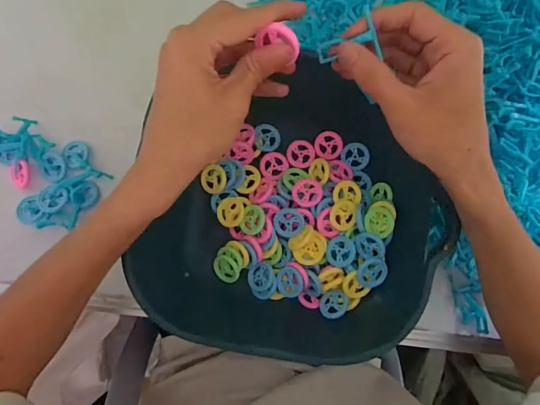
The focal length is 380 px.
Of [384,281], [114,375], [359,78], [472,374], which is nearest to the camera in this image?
[359,78]

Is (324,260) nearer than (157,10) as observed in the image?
Yes

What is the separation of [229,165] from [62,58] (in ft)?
0.69

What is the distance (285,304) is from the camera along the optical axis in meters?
0.37

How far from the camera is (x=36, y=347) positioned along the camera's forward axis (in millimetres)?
274

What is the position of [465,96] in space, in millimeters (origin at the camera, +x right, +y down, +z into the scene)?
(118, -64, 228)

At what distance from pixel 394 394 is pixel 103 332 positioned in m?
0.33

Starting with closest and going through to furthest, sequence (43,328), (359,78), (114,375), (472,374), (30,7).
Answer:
(359,78) → (43,328) → (30,7) → (114,375) → (472,374)

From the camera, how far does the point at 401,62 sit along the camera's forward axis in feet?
0.88

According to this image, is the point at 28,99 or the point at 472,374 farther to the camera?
the point at 472,374

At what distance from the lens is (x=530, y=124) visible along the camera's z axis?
384 millimetres

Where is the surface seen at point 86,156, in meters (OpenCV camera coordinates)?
(-0.186, -0.046, 0.383)

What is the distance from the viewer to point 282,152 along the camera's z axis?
1.307ft

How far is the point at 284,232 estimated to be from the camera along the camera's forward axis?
14.61 inches

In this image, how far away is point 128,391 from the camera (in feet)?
1.65

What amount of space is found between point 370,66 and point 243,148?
0.18 metres

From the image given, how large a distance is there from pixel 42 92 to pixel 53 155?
68 millimetres

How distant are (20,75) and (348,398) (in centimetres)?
48.5

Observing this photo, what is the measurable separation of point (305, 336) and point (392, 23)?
0.28 metres

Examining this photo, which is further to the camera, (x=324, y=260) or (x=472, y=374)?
(x=472, y=374)

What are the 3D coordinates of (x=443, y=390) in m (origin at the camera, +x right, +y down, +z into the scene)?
(0.333, 0.360, 0.709)

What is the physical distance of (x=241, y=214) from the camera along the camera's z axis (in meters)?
0.37

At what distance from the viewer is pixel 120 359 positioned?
20.44 inches
